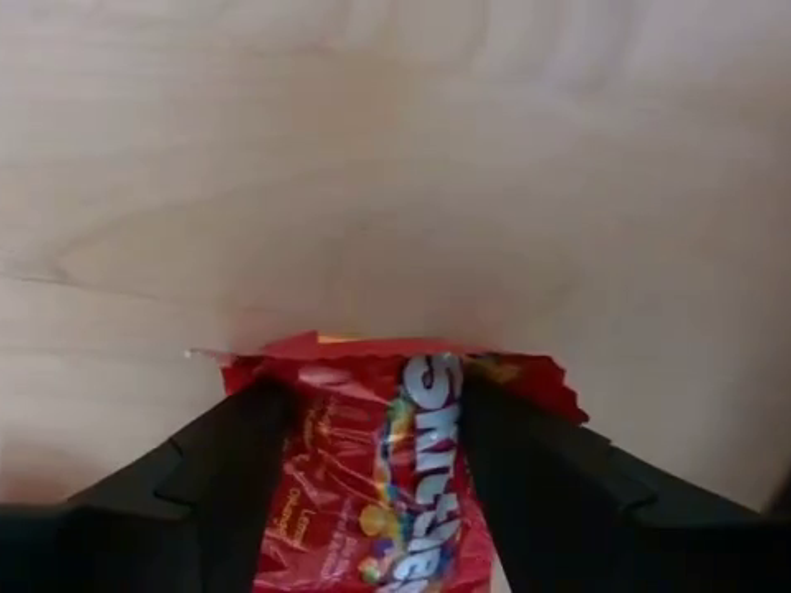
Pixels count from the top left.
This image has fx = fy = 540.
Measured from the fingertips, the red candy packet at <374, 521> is 1.0 in away.
